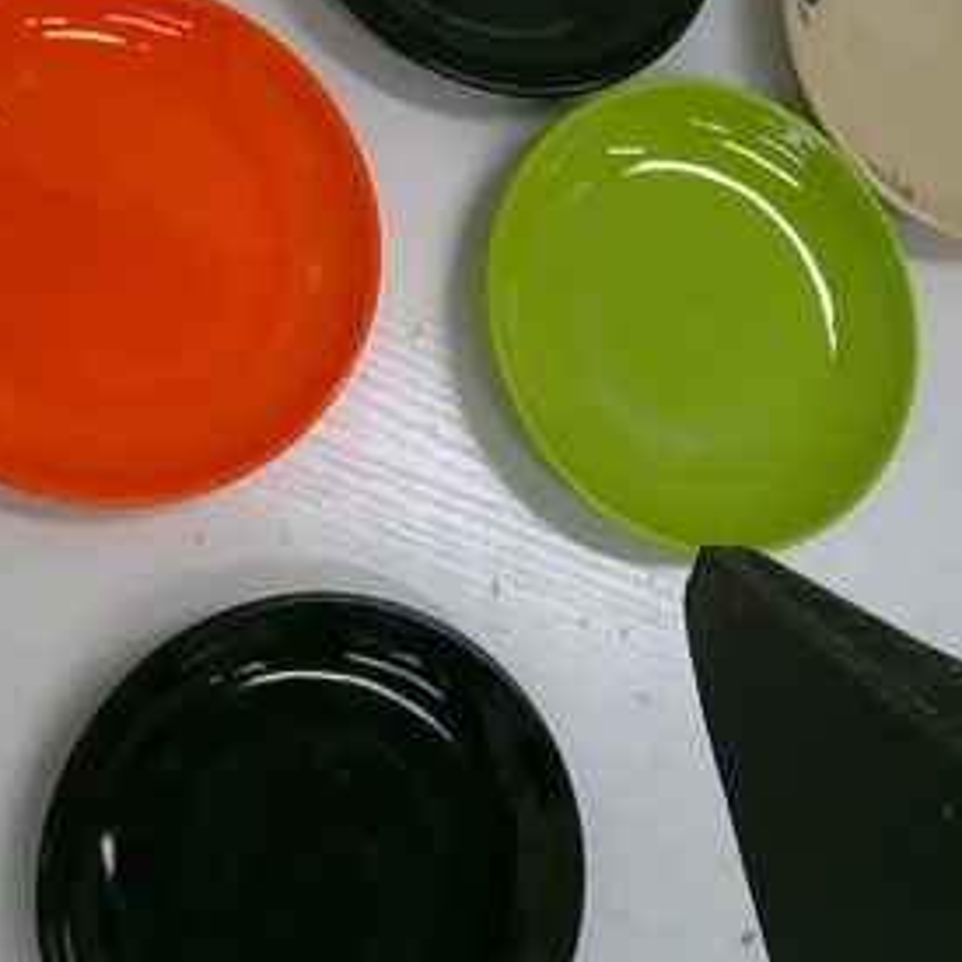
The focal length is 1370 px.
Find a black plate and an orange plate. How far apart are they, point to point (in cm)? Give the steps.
Black plate: pixel (309, 893), depth ≈ 36.4 cm
Orange plate: pixel (106, 239), depth ≈ 38.1 cm
Gap across the image ≈ 18.5 cm
Depth gap = 38.1 - 36.4 = 1.7 cm
Total distance = sqrt(gap across the image^2 + depth gap^2) = sqrt(18.5^2 + 1.7^2) = 18.6 cm
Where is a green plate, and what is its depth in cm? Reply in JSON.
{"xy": [708, 327], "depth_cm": 43.4}
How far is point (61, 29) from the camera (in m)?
0.38
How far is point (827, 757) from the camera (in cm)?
11.1
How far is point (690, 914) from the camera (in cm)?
40.4
